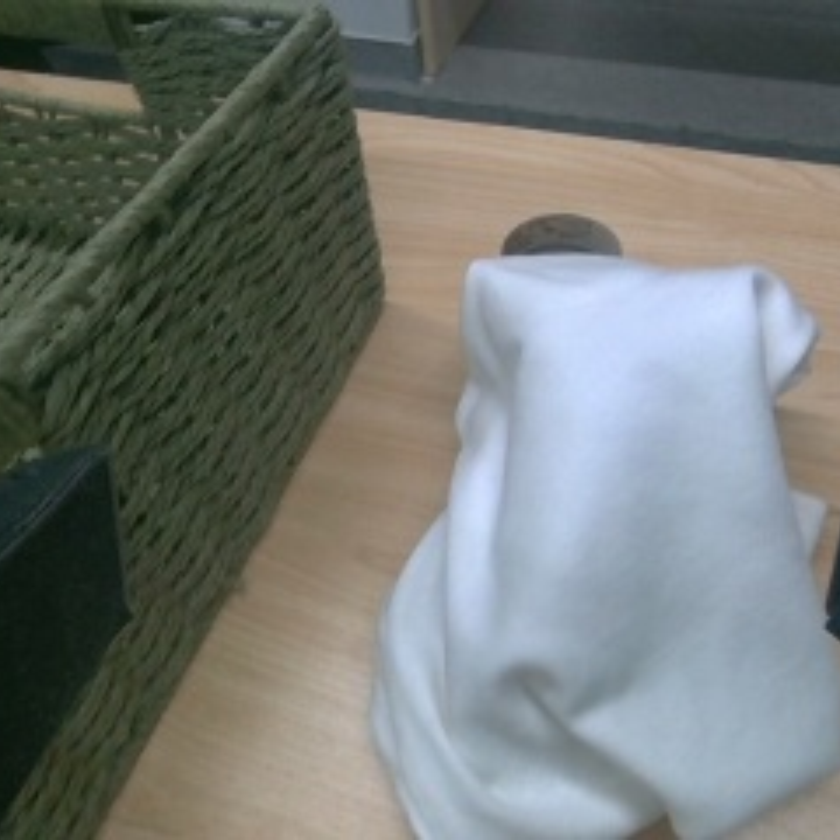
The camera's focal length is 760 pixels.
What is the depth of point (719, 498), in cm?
17.8
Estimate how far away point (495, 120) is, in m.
1.427
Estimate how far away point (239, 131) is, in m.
0.197
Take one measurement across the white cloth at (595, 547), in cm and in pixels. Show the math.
Actual size ≈ 9.9 cm
Edge pixels: (418, 547), (813, 547)
Size in pixels = 813 - 418 = 395 px
